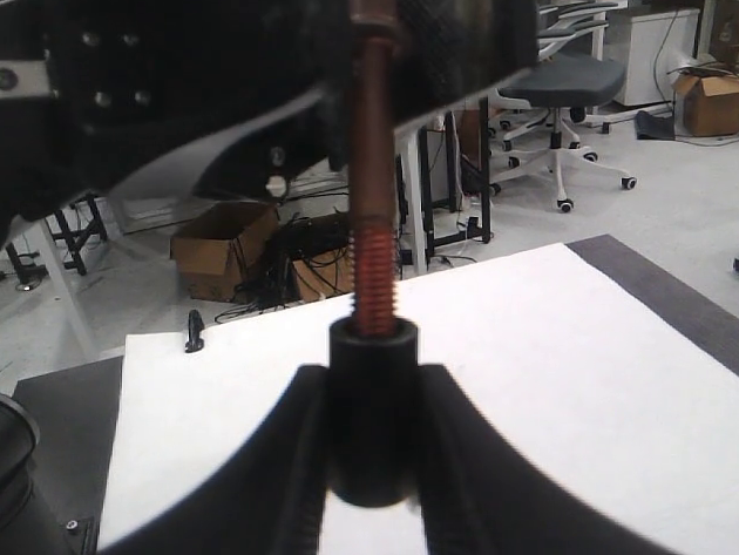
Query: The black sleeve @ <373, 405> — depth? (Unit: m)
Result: 0.11 meters
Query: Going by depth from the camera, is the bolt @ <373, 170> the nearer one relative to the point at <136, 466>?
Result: yes
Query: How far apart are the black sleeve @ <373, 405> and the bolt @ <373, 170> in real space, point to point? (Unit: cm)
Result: 4 centimeters
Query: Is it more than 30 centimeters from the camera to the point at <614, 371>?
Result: yes
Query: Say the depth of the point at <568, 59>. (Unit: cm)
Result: 266 centimeters
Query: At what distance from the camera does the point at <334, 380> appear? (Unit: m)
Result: 0.11 meters
